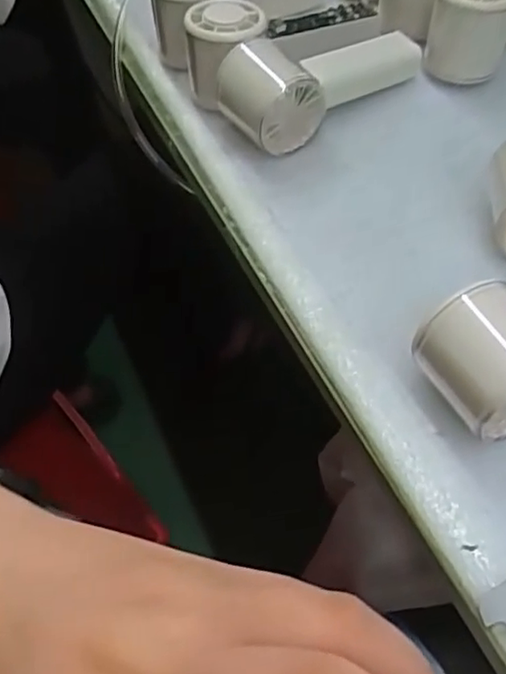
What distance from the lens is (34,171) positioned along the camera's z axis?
1077 millimetres

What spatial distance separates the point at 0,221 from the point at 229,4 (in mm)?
800

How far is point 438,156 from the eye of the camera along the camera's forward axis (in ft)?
1.46

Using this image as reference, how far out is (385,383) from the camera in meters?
0.34

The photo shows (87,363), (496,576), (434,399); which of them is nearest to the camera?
(496,576)

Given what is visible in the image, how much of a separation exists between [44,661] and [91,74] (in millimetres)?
1054

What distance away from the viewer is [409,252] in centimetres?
40.0

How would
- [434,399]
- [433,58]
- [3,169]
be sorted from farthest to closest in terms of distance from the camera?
1. [3,169]
2. [433,58]
3. [434,399]

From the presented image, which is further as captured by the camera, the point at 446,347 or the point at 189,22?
the point at 189,22

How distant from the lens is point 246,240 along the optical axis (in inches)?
16.39

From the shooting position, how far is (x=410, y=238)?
407 millimetres

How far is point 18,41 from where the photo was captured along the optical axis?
1.02 meters

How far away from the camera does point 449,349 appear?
29.2 centimetres

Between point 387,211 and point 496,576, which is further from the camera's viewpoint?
point 387,211

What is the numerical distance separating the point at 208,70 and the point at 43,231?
2.527 ft

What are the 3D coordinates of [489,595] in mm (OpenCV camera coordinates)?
(101, 111, 267)

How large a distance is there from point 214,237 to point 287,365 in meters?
0.31

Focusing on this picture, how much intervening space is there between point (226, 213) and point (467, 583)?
10.75 inches

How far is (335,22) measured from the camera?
49.3 centimetres

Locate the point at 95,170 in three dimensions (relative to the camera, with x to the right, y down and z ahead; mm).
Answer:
(-252, -267, 1063)

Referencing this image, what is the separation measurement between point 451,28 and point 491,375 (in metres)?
0.31

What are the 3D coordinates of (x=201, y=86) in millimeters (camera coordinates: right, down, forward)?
(-36, -180, 476)

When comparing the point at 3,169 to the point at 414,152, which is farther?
the point at 3,169
